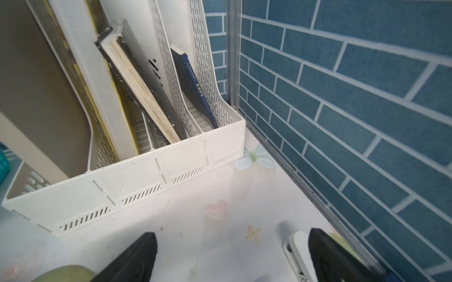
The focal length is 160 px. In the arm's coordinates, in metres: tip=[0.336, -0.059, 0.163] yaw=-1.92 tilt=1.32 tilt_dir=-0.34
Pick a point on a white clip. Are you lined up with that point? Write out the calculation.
White clip: pixel (296, 249)
Going straight down, the gripper lands: below the picture
Gap right in the picture ≈ 0.082 m
Gap up in the picture ≈ 0.032 m
Picture right, in the arm's axes = (cos(yaw), sin(yaw)) = (cos(-1.92), sin(-1.92)) = (-0.342, -0.940)
Picture up, in the arm's axes = (-sin(yaw), cos(yaw)) = (0.940, -0.342)
Move = gap right × picture right + gap up × picture up = 0.082 × (-0.342, -0.940) + 0.032 × (0.940, -0.342) = (0.002, -0.088) m
Goal = tip + move = (0.336, -0.059) + (0.002, -0.088) = (0.338, -0.147) m
Distance to move = √(0.002² + (-0.088)²) = 0.088 m
Lined up (within 0.02 m)? 0.088 ≥ 0.02, so no
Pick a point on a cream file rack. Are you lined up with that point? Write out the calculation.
Cream file rack: pixel (146, 171)
Going straight down, the gripper lands: below the picture
Gap right in the picture ≈ -0.132 m
Gap up in the picture ≈ 0.124 m
Picture right, in the arm's axes = (cos(yaw), sin(yaw)) = (cos(-1.92), sin(-1.92)) = (-0.342, -0.940)
Picture up, in the arm's axes = (-sin(yaw), cos(yaw)) = (0.940, -0.342)
Move = gap right × picture right + gap up × picture up = -0.132 × (-0.342, -0.940) + 0.124 × (0.940, -0.342) = (0.162, 0.082) m
Goal = tip + move = (0.336, -0.059) + (0.162, 0.082) = (0.498, 0.023) m
Distance to move = √(0.162² + 0.082²) = 0.182 m
Lined up (within 0.02 m)? 0.182 ≥ 0.02, so no
